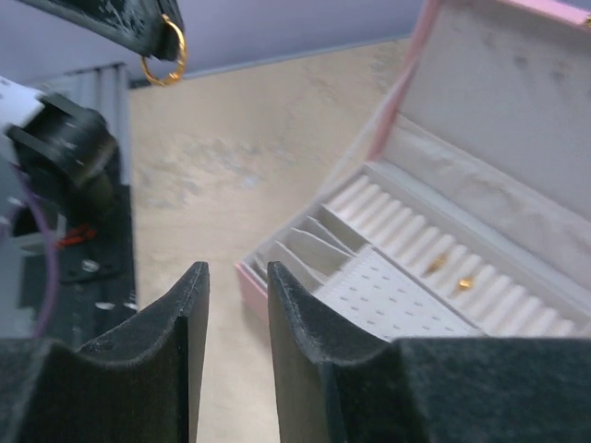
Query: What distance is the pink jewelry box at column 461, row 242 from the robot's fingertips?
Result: 284 mm
